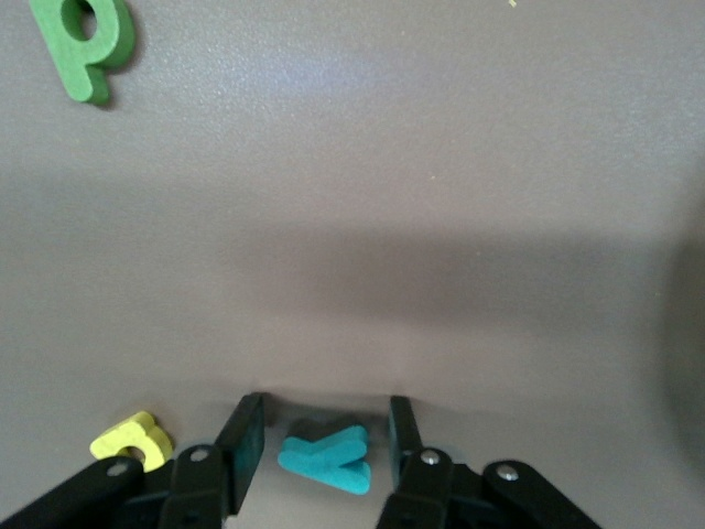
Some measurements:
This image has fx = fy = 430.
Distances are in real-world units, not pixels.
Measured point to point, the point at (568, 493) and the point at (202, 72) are 0.195 m apart.
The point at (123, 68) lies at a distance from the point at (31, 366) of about 0.114 m.
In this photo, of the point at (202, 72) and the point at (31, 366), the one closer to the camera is the point at (202, 72).
